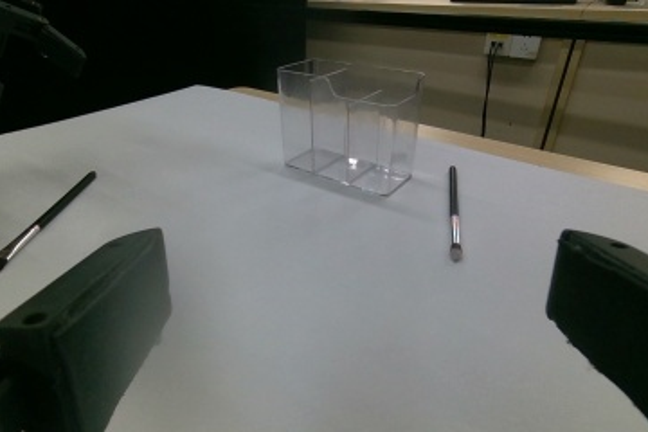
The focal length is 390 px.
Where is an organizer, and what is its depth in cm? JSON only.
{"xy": [350, 103], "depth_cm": 33.4}
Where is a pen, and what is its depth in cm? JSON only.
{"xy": [0, 260], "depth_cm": 28.1}
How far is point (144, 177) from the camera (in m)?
0.403
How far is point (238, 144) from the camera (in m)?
0.474
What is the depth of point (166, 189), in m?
0.379
